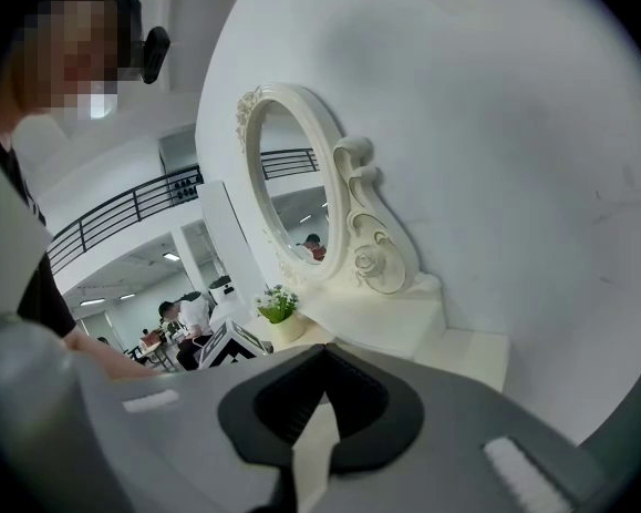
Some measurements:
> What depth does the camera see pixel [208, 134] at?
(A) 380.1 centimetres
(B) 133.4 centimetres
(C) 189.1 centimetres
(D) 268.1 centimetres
B
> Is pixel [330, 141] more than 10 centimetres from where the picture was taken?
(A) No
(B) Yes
B
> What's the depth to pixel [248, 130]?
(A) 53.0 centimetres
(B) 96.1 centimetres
A
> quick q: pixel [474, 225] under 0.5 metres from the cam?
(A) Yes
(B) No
A
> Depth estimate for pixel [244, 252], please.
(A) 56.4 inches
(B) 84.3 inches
A
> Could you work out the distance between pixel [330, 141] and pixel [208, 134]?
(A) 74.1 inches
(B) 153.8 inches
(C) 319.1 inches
A
